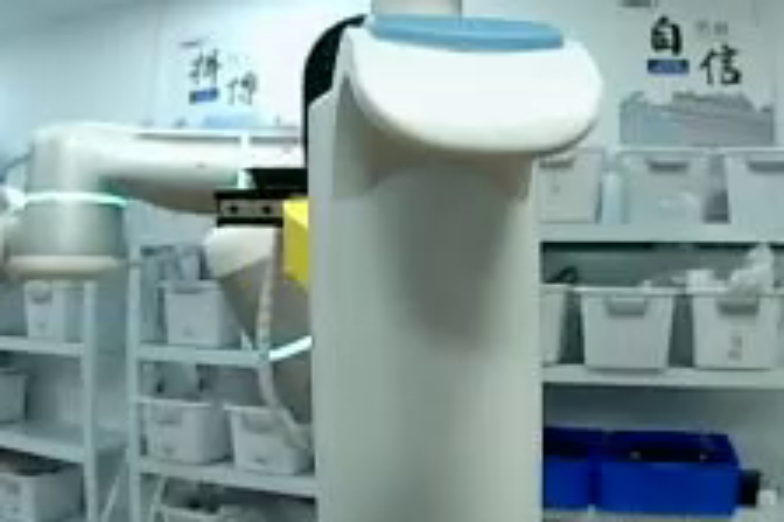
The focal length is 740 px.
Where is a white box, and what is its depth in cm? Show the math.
Location: (624, 320)
Endpoints: (582, 329), (670, 329)
Span in the image = 670 - 582 = 88 px
Actual span: about 25.1 cm
Depth = focal length * actual span / span in the image = 740 * 25.1 / 88 = 211.1 cm
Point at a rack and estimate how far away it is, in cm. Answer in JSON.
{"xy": [106, 502], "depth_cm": 282.9}
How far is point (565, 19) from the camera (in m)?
2.70
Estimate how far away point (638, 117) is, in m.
2.62
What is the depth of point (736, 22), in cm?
252.4
